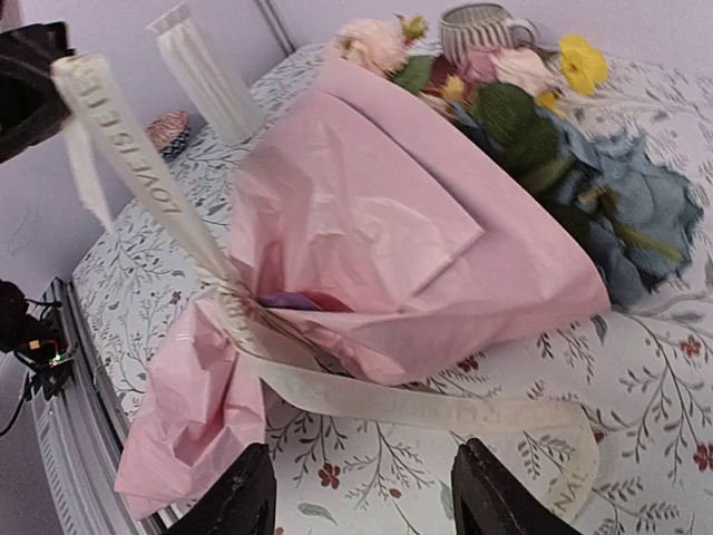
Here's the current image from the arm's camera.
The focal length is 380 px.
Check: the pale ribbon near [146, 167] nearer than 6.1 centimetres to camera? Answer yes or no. No
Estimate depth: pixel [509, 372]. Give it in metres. 0.230 metres
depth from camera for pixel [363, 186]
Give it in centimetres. 18.9 centimetres
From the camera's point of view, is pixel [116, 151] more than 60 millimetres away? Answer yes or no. Yes
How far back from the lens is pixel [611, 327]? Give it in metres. 0.217 metres
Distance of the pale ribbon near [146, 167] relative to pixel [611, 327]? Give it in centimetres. 28.8 centimetres
